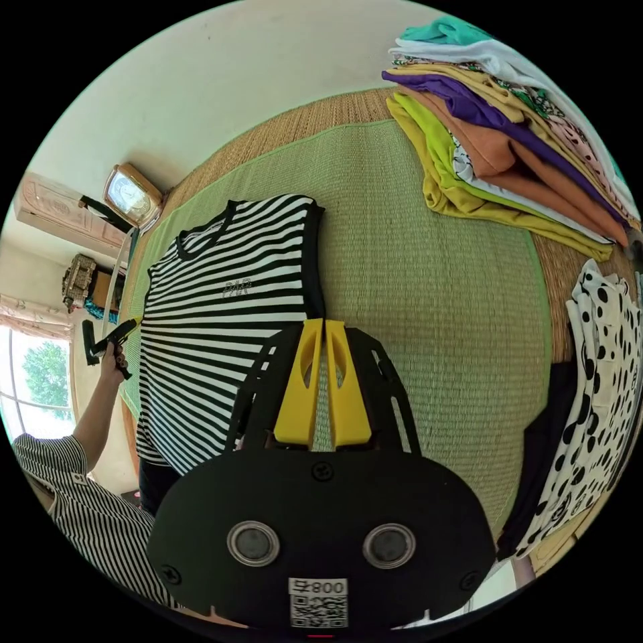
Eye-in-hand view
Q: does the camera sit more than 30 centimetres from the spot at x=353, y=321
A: No.
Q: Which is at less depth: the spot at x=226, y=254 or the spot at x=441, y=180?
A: The spot at x=441, y=180.
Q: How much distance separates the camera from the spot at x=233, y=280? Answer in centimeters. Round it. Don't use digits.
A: Twenty-seven centimetres.
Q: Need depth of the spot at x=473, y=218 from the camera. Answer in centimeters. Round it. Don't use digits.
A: Fifteen centimetres.
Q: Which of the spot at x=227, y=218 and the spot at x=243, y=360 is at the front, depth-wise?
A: The spot at x=243, y=360.
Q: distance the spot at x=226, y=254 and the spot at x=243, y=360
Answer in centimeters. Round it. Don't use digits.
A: Nineteen centimetres.
